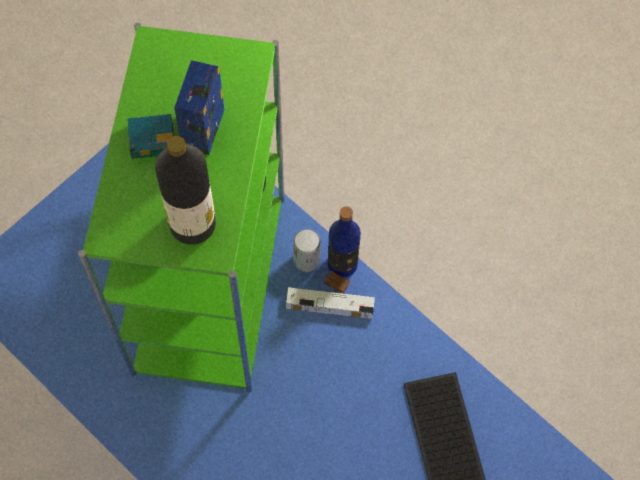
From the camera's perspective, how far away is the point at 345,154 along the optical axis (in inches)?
164.79

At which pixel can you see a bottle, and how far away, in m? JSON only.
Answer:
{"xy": [186, 191], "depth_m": 2.043}

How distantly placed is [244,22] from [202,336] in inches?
79.06

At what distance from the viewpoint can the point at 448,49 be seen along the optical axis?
436.6 centimetres

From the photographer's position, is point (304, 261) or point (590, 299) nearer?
point (304, 261)

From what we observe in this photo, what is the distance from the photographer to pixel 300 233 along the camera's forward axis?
2.918 m

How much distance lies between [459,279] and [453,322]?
0.155 meters

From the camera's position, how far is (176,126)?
234.6 centimetres

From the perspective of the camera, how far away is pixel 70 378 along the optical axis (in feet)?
9.480

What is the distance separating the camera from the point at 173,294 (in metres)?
2.456

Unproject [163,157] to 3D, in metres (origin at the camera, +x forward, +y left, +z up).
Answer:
(2.017, 0.263, 0.139)

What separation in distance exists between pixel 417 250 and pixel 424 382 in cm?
120.4

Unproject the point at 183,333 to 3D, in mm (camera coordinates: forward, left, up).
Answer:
(2672, 304, -208)

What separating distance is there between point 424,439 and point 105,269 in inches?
35.26

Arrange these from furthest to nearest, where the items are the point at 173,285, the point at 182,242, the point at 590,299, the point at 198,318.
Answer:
the point at 590,299
the point at 198,318
the point at 173,285
the point at 182,242

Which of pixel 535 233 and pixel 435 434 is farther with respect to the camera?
pixel 535 233

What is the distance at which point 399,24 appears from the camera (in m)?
4.408

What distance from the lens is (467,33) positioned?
439.5 cm
